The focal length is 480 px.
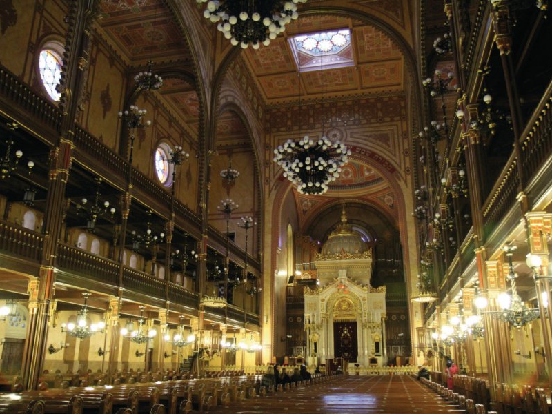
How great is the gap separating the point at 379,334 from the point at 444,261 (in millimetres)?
13548

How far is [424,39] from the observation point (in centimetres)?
1678

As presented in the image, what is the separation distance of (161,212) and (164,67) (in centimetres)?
765

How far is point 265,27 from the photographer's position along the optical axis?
10.7 m

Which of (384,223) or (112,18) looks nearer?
(112,18)

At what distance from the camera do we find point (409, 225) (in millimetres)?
27581

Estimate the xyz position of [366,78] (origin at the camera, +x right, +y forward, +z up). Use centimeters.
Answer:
(514, 2735, 734)

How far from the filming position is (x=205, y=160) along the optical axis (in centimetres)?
2144

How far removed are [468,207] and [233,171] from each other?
477 inches

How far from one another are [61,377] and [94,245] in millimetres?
7471

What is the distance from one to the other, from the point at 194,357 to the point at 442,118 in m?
14.7

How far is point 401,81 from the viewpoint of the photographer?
27584mm

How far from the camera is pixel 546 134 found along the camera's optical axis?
633 centimetres

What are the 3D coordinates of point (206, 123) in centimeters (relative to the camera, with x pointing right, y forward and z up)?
(-313, 2167, 375)

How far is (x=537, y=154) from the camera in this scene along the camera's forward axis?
266 inches

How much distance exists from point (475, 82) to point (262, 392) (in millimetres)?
7479

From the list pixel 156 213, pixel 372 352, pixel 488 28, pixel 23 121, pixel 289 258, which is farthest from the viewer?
pixel 289 258

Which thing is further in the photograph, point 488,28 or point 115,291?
point 115,291

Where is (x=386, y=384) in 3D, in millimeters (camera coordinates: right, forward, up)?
(3645, 15862, -5883)

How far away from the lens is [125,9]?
1949 cm

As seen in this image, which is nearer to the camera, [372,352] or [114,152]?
[114,152]

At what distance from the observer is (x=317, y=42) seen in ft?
81.6

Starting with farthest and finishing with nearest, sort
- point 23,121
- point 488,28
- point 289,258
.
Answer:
point 289,258
point 23,121
point 488,28
